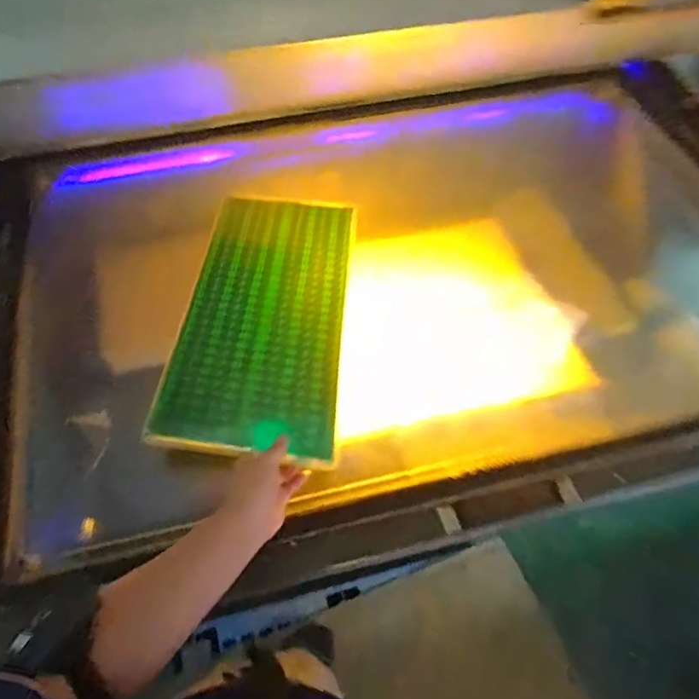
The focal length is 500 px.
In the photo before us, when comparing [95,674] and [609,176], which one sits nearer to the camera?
[95,674]

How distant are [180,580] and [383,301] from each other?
77.0 centimetres

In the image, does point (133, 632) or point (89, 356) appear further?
point (89, 356)

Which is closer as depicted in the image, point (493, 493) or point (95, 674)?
point (95, 674)

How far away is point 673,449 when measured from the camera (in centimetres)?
75.7

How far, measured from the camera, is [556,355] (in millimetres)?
1030

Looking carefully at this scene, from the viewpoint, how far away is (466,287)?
1.134m

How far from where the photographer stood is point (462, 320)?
1099 millimetres

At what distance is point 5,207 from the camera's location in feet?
2.502

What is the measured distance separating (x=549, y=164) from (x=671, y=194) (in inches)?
10.00

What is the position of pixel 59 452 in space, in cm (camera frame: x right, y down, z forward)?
(-45.0, 16.0, 72.2)

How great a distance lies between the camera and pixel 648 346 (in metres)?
1.135

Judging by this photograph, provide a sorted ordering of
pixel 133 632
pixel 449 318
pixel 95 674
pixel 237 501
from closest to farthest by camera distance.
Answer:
pixel 95 674, pixel 133 632, pixel 237 501, pixel 449 318

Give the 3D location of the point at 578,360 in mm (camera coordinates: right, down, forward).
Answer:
(434, 20, 1024)

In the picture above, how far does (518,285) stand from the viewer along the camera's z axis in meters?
1.110

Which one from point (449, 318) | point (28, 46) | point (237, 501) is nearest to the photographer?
point (237, 501)

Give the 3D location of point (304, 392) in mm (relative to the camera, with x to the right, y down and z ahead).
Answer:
(-63, 58, 671)

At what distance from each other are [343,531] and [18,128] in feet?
2.585

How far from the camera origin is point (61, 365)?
0.754 meters

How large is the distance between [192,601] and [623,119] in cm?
125.0

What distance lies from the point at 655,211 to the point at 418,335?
602 mm

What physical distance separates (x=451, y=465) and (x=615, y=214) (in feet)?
2.801

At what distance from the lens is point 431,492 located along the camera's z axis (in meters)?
0.664
